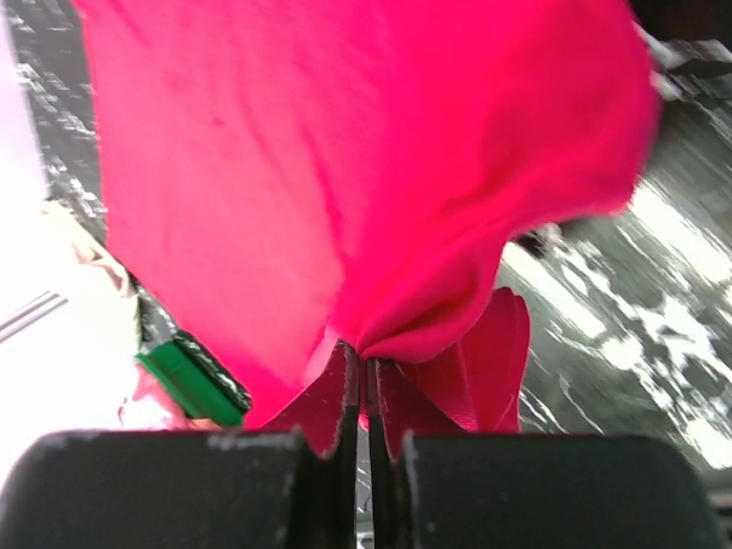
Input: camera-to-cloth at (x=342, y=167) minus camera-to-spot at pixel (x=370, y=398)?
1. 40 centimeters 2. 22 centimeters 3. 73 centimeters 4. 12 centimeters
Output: 2.
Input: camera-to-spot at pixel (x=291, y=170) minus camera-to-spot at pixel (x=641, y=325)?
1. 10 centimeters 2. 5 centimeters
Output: 1.
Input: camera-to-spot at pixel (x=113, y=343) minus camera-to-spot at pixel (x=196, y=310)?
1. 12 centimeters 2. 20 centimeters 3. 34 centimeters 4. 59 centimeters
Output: 3.
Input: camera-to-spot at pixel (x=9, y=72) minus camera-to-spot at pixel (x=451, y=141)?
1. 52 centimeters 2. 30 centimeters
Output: 2.
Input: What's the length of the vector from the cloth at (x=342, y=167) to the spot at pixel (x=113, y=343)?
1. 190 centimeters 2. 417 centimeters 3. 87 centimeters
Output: 3.
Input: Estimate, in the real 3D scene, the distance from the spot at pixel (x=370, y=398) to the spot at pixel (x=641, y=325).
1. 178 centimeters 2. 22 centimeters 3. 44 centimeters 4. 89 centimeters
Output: 2.
